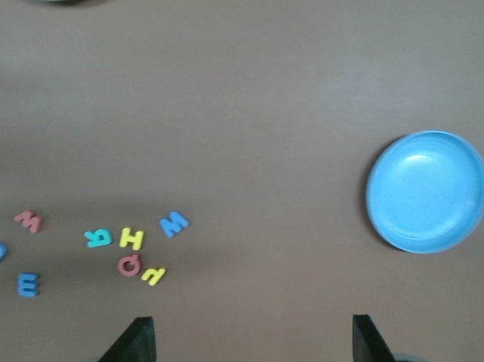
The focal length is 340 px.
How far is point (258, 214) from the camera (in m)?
0.54
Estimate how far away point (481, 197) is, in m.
0.54
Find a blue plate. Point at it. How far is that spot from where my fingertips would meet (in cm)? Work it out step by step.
Where the fingertips would meet: at (254, 320), depth ~ 16.4 cm
Blue plate: at (427, 184), depth ~ 54.7 cm
Forward = object depth - fingertip depth = 54.7 - 16.4 = 38.3 cm
Right of the fingertips ~ 25.8 cm
Down from the fingertips ~ -8.3 cm
Distance = sqrt(forward**2 + right**2 + down**2) = sqrt(38.3**2 + 25.8**2 + (-8.3)**2) = 46.9 cm
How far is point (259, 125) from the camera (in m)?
0.52
